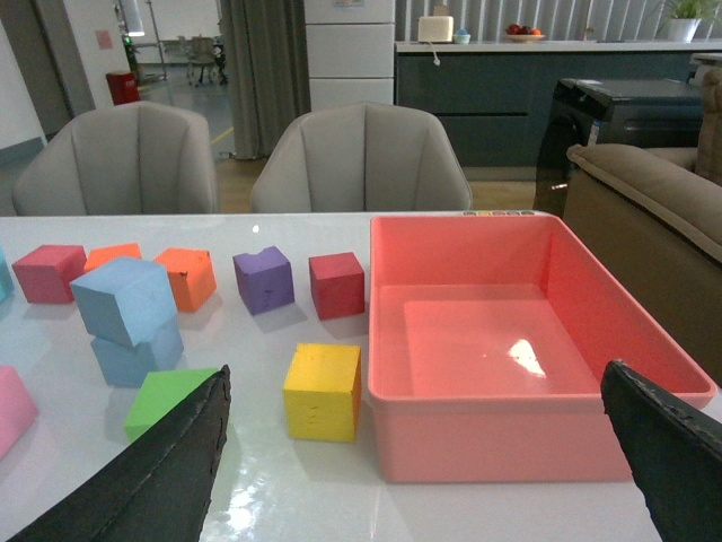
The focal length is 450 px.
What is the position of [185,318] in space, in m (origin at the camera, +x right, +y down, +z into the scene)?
(-0.228, 0.055, 0.581)

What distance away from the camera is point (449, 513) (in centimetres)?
34.9

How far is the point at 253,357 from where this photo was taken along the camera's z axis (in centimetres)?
51.4

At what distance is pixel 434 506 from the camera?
0.355m

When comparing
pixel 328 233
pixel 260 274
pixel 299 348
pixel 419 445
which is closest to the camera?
pixel 419 445

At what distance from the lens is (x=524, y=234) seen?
0.596 meters

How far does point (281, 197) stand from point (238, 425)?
0.651 meters

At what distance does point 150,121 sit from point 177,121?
0.081 metres

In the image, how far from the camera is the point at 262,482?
0.375 metres

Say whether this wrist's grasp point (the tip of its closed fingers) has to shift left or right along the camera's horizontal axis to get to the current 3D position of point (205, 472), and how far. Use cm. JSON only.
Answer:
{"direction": "left", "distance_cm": 3.8}

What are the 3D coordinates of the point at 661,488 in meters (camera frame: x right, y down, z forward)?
(0.055, 0.039, 0.082)

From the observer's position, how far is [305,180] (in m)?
1.036

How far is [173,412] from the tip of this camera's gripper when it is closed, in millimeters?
46

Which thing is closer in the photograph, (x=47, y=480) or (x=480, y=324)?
(x=47, y=480)

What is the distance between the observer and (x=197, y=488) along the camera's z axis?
84 mm

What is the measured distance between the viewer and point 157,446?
0.245 feet

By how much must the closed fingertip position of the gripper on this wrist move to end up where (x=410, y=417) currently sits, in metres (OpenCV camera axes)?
(0.027, 0.079, 0.223)

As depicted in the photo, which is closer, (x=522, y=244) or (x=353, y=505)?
(x=353, y=505)

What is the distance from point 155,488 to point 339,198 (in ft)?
3.342

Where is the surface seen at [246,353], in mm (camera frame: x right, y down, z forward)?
(-133, 90, 520)

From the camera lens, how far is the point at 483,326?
1.815 feet

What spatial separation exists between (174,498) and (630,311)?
43.8cm

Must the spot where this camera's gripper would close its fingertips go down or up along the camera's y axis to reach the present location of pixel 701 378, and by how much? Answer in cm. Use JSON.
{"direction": "down", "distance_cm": 5.1}

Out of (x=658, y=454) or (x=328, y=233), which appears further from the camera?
(x=328, y=233)

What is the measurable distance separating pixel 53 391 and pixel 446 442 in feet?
1.343

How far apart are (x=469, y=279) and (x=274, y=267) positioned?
0.270 m

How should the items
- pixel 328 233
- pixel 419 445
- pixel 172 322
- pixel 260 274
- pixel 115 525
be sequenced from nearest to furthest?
1. pixel 115 525
2. pixel 419 445
3. pixel 172 322
4. pixel 260 274
5. pixel 328 233
